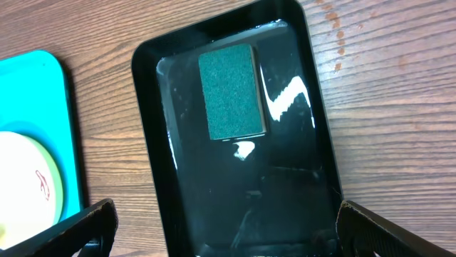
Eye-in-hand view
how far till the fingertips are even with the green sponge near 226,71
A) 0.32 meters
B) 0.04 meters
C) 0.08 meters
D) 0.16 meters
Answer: D) 0.16 meters
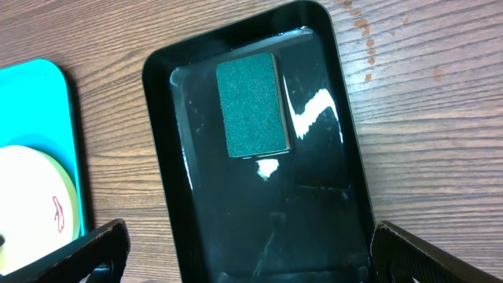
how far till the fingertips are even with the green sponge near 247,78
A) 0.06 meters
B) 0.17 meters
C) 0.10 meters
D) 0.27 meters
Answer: B) 0.17 meters
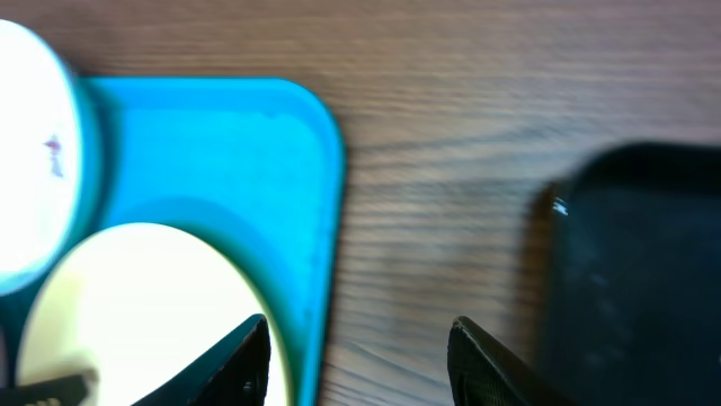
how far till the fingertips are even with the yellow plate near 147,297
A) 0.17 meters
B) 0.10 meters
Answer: B) 0.10 meters
